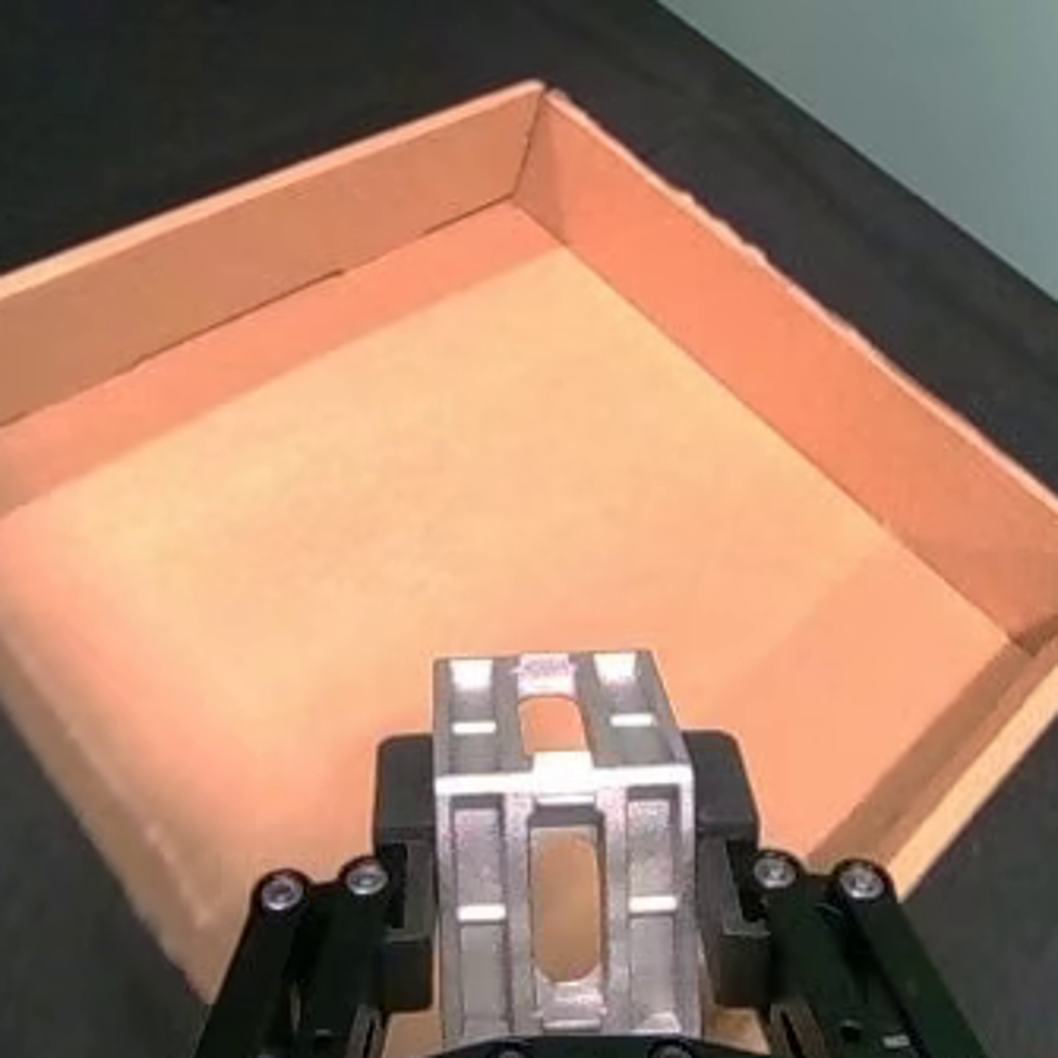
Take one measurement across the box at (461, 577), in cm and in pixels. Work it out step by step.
True size ≈ 21.1 cm
Edges: (28, 738), (937, 401)
Size in pixels = sqrt((937 - 28)^2 + (738 - 401)^2) = 969 px
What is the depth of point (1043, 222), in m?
0.686
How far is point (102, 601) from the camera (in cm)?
25.7
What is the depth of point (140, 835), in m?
0.203
